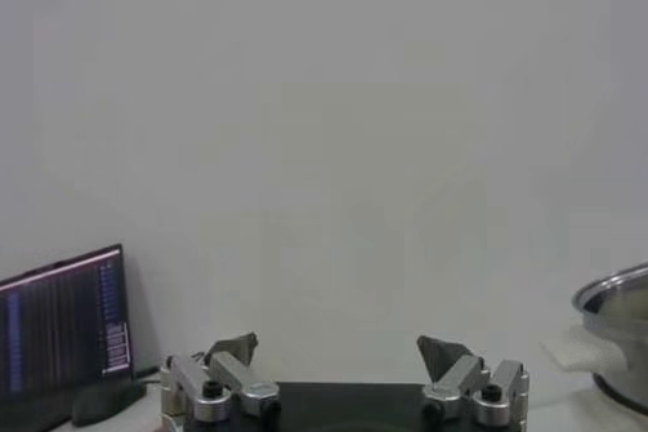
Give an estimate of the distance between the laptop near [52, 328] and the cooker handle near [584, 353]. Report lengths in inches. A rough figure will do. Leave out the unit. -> 34
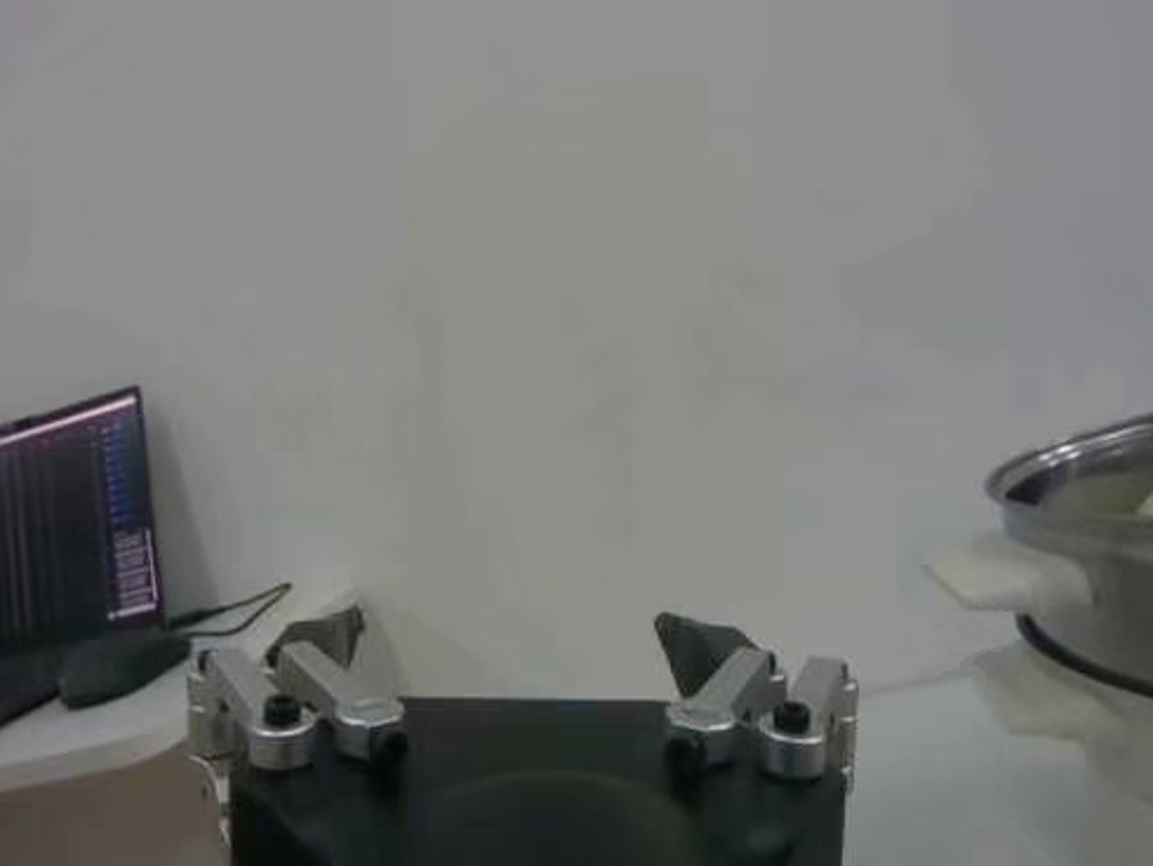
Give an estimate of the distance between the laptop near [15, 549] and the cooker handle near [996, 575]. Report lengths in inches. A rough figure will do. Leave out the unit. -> 34
